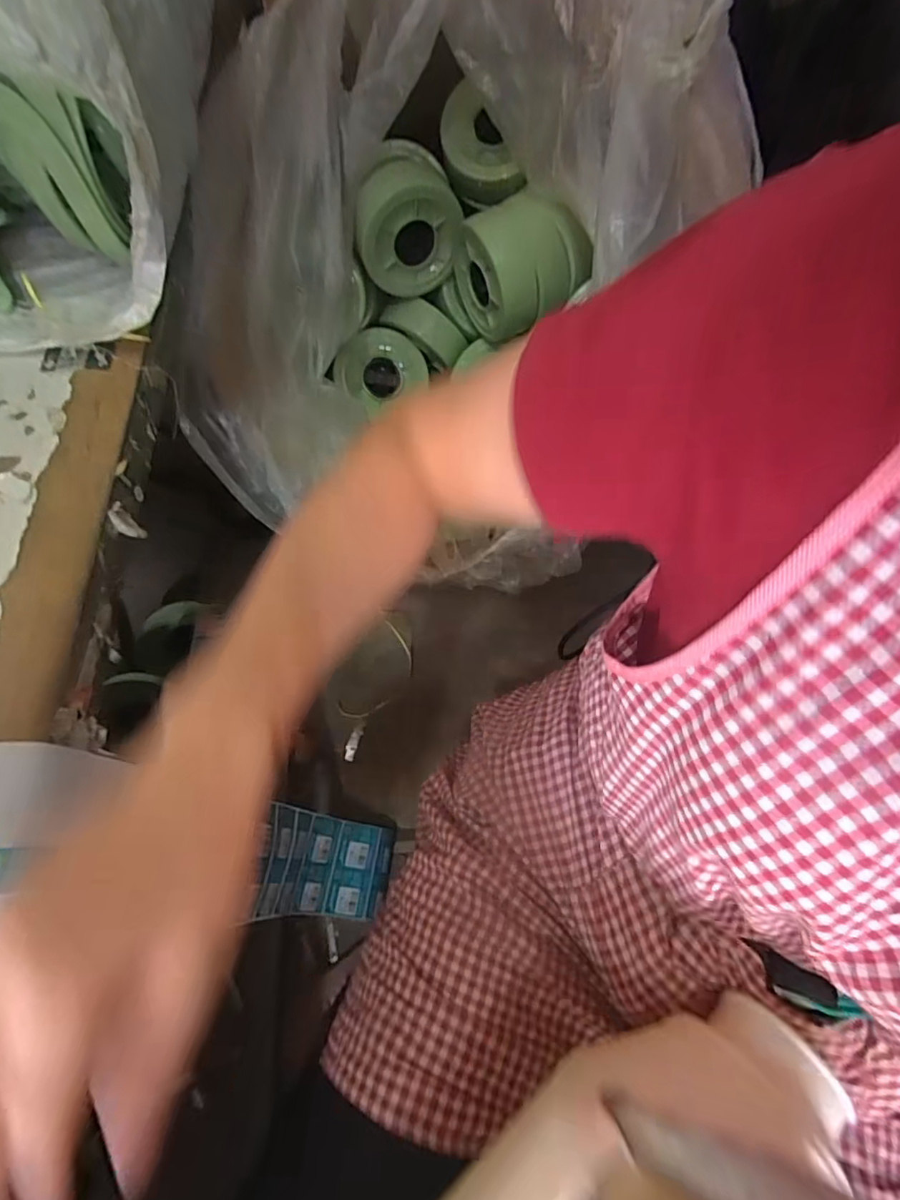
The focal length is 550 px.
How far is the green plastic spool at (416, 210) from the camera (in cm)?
78.7
